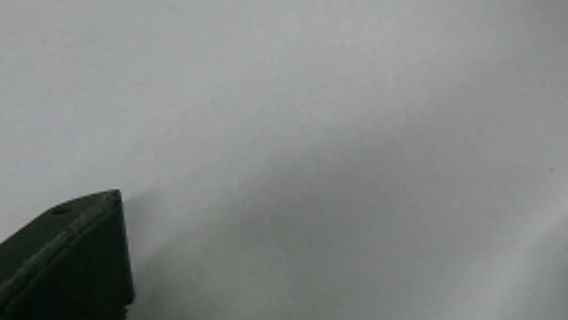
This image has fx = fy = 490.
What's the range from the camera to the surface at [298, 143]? 11.8 cm
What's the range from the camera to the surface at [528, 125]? 11.5 cm
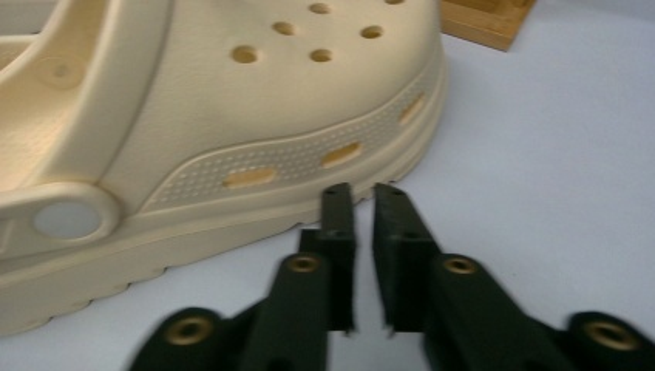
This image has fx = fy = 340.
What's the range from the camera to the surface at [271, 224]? 14.1 cm
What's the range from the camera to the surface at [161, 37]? 9.2 cm
